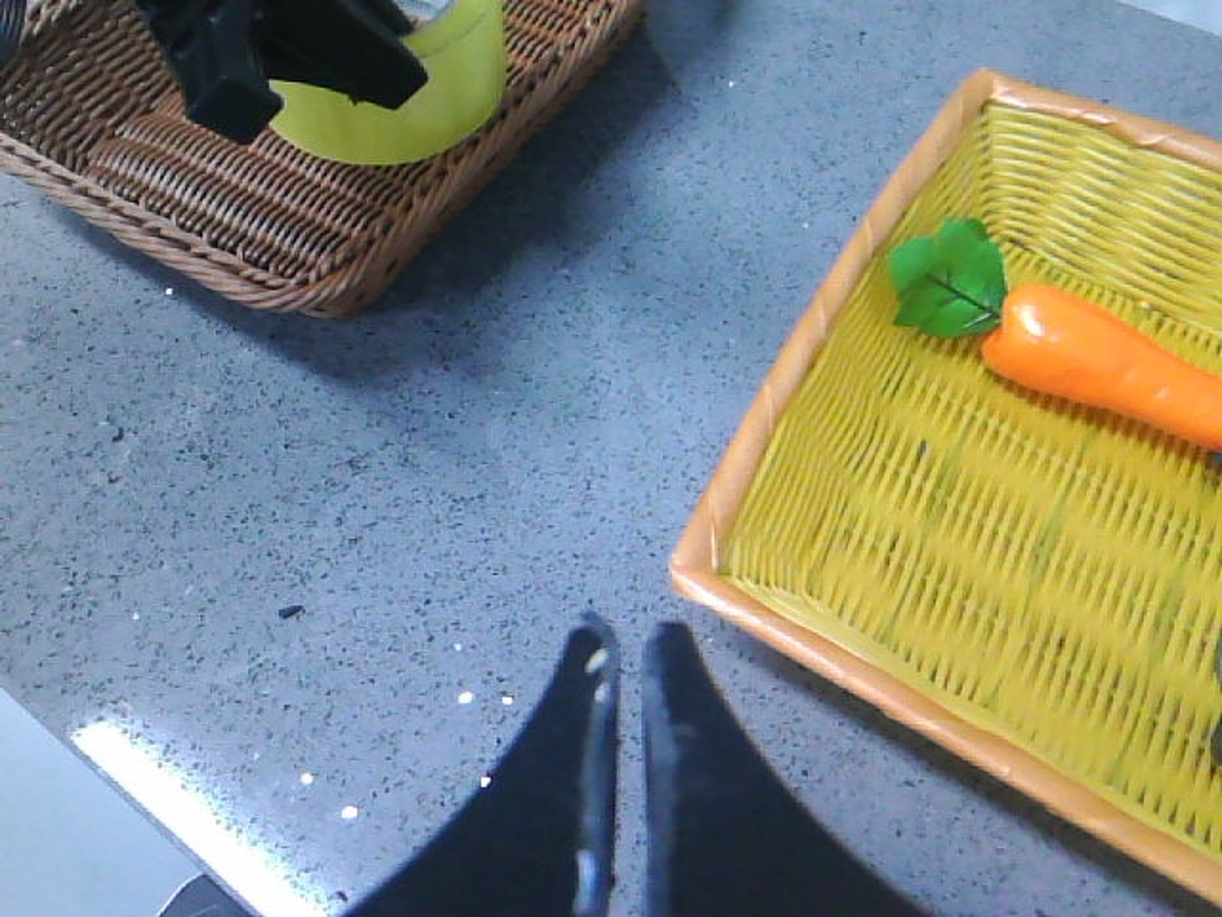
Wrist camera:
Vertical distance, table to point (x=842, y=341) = 5.1 centimeters
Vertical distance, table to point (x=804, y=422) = 4.7 centimeters
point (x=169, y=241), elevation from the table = 6.5 centimeters
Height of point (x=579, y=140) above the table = 0.0 centimeters
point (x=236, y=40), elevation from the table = 17.0 centimeters
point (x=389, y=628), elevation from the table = 0.0 centimeters
